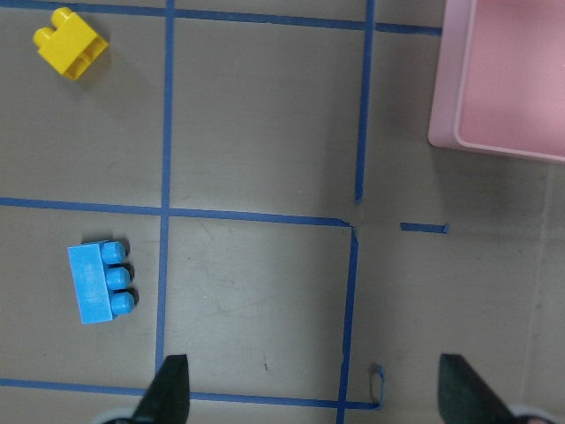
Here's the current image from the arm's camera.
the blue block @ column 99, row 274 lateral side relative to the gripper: Left.
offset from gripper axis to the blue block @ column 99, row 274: 23.7 centimeters left, then 5.2 centimeters down.
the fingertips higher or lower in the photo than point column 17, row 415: Higher.
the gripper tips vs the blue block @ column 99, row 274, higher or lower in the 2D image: Lower.
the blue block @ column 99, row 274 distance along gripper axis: 32.4 centimeters.
